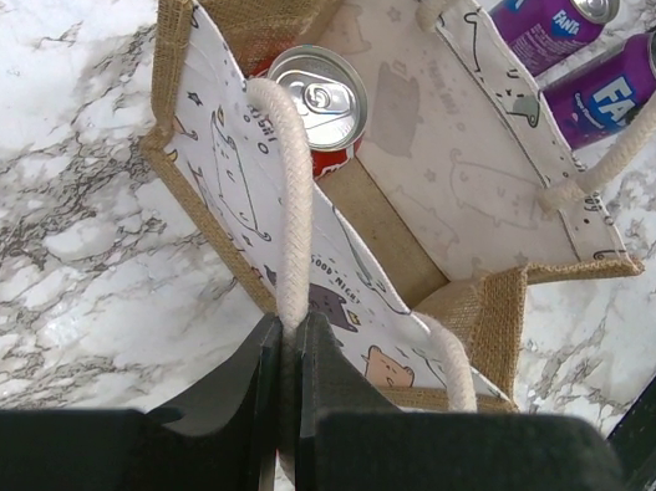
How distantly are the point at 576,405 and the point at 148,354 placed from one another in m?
0.36

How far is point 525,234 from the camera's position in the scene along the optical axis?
0.916 feet

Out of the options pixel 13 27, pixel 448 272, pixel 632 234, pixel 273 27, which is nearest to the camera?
pixel 273 27

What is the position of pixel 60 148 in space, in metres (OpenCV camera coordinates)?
(-0.162, -0.059, 0.292)

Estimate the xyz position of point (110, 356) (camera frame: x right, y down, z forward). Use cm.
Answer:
(-12.9, 6.5, 28.2)

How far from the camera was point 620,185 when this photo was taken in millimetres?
500

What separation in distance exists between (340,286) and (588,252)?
128 millimetres

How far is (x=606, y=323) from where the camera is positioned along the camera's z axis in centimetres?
45.7

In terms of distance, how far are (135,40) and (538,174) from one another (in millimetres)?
266

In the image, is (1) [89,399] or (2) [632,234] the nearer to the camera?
(1) [89,399]

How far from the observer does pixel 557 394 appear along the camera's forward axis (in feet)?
1.37

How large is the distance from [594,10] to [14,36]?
0.38m

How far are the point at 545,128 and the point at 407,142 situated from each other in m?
0.10

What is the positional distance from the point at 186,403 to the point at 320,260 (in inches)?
5.80

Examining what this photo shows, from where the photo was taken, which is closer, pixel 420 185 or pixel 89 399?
pixel 89 399

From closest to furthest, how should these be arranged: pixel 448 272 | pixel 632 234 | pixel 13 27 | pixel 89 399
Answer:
pixel 89 399, pixel 13 27, pixel 448 272, pixel 632 234

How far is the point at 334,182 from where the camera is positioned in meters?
0.36

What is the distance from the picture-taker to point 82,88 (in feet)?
1.00

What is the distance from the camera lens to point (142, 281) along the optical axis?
297 mm

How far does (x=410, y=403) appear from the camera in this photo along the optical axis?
251mm

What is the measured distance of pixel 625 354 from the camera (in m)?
0.46

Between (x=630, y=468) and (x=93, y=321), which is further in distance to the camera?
(x=630, y=468)

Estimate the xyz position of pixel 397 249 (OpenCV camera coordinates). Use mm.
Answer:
(53, 3, 375)
